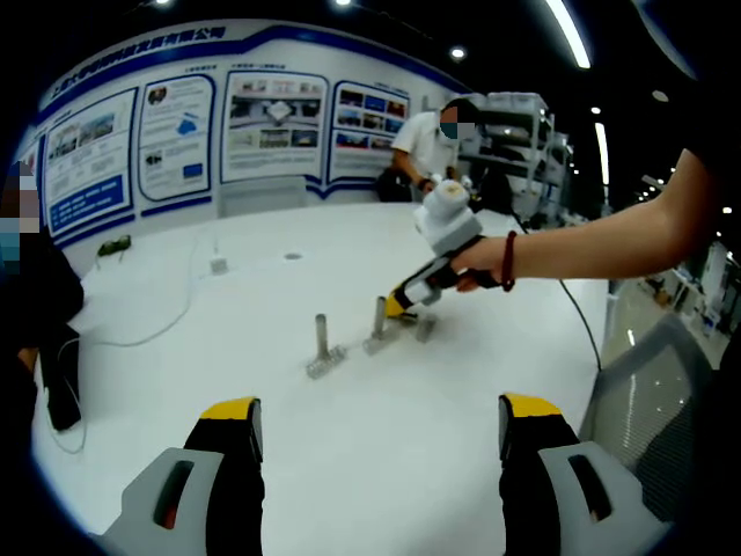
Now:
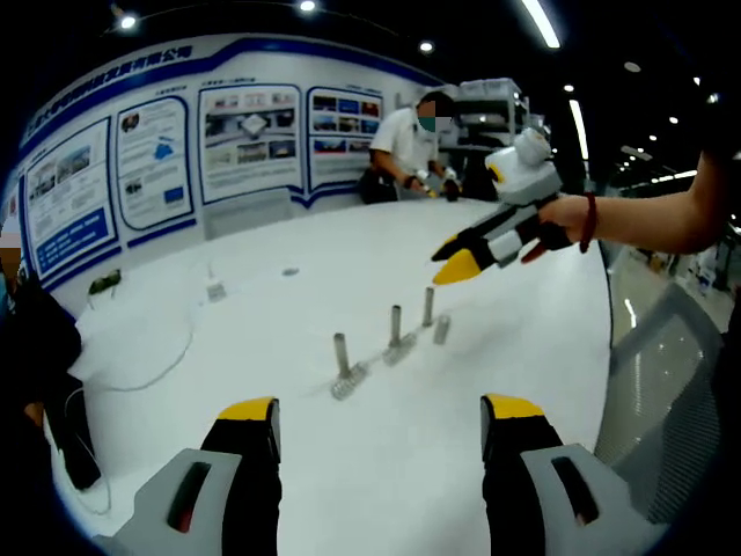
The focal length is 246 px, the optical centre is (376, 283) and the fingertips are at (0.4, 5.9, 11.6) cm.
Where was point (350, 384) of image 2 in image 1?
[327, 365]
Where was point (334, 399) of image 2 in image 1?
[309, 377]
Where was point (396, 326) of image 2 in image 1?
[380, 317]
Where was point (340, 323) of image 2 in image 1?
[328, 308]
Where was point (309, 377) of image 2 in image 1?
[292, 356]
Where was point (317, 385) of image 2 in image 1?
[296, 363]
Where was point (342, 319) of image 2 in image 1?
[331, 304]
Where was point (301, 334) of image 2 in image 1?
[291, 314]
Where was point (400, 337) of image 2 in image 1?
[382, 329]
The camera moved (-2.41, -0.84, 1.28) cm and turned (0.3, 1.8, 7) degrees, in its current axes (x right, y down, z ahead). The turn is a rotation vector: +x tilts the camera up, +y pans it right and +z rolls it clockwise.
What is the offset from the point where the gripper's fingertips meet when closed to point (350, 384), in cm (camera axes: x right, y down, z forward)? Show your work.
Match in image 1: (327, 365)
Lens distortion: small
Corrected for the turn = (327, 365) rotated by (-0.3, -1.8, -7) degrees = (329, 373)
Shift in x = 329 − 350 = -21 px
Pixels from centre = 329 − 376 = -47 px
Depth = (focal length × move right − pixels from centre × move ahead) / shift = (246 × (-2.41) − (-47) × 1.28) / (-21) = (-592.86 − (-60.16)) / (-21) = -532.7 / (-21) = 25.4 cm
Right of the camera ≈ -2.8 cm
Down from the camera ≈ 11.0 cm
From the fingertips = (right, down, depth) − fingertips = (-2.8, 11.0, 25.4) − (0.4, 5.9, 11.6) = (-3.2, 5.1, 13.8) cm
Between the fingers? no
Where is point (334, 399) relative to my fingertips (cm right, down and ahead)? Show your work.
Match in image 1: (309, 377)
Lens distortion: small
Corrected for the turn = (309, 377) rotated by (-0.3, -1.8, -7) degrees = (313, 387)
Shift in x = 313 − 334 = -21 px
Pixels from centre = 313 − 376 = -63 px
Depth = (focal length × move right − pixels from centre × move ahead) / shift = (246 × (-2.41) − (-63) × 1.28) / (-21) = (-592.86 − (-80.64)) / (-21) = -512.22 / (-21) = 24.4 cm
Right of the camera ≈ -4.6 cm
Down from the camera ≈ 12.5 cm
From the fingertips = (right, down, depth) − fingertips = (-4.6, 12.5, 24.4) − (0.4, 5.9, 11.6) = (-5.0, 6.6, 12.8) cm
Between the fingers? no
